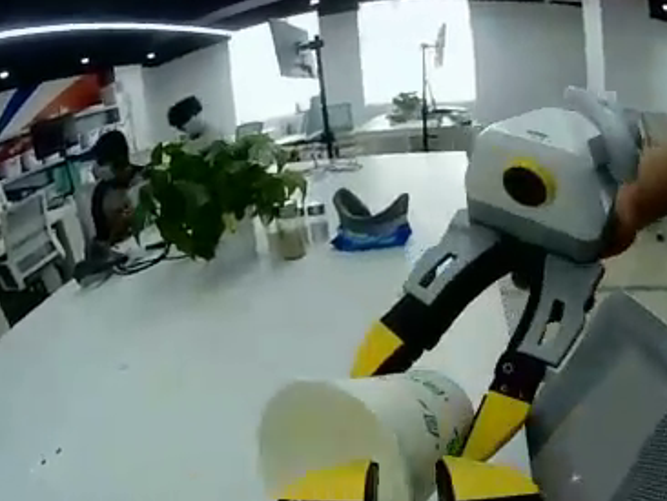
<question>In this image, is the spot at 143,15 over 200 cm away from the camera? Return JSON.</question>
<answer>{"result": true}</answer>
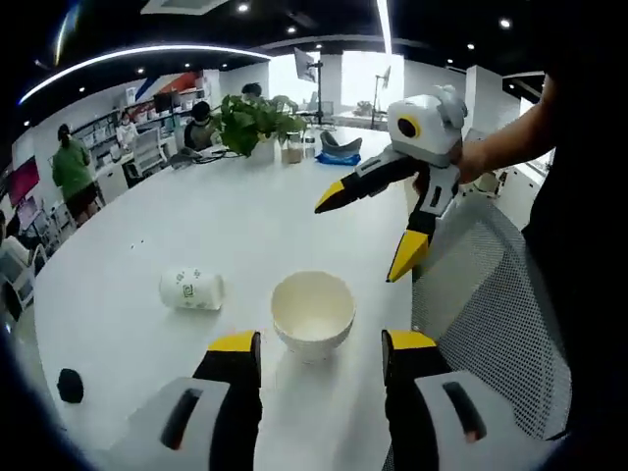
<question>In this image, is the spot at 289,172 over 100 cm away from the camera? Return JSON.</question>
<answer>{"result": false}</answer>
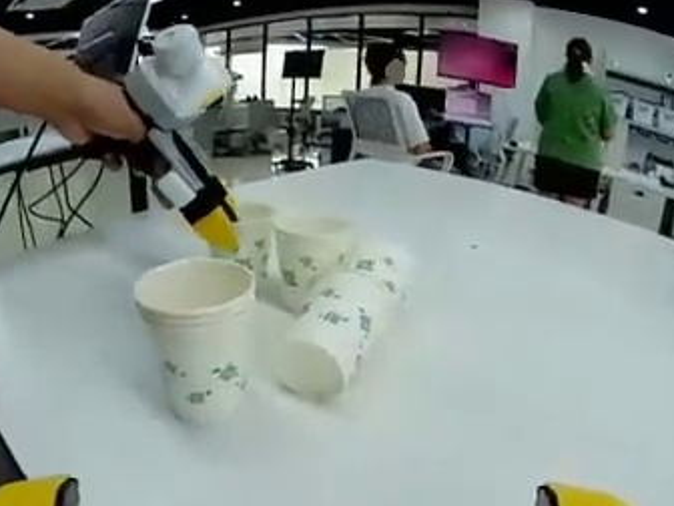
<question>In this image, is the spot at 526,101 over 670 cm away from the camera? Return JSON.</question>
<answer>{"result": false}</answer>
